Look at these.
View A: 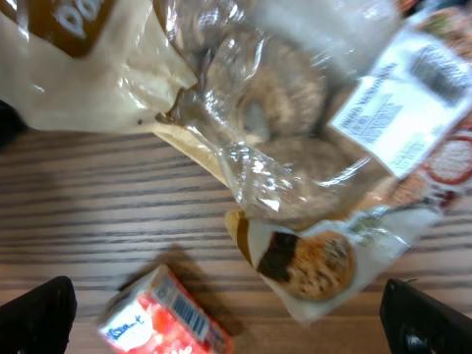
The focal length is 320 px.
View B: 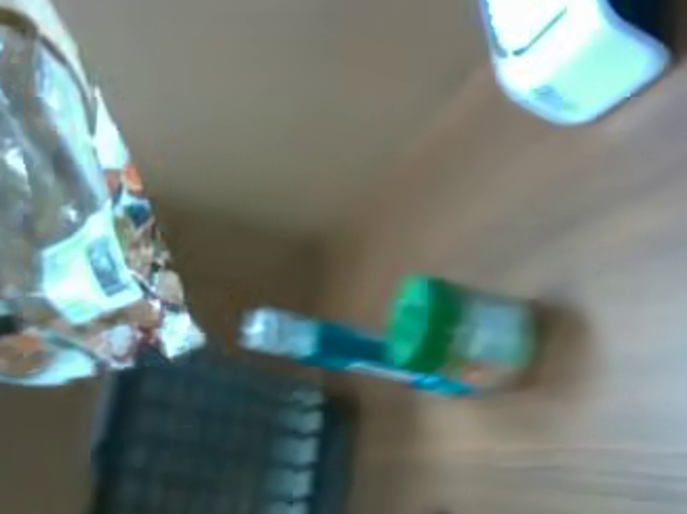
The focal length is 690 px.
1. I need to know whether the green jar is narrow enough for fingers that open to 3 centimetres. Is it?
No.
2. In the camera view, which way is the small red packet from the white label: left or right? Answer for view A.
left
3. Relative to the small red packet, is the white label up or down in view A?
up
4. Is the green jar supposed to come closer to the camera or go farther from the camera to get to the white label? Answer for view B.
closer
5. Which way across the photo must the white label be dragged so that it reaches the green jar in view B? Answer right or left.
right
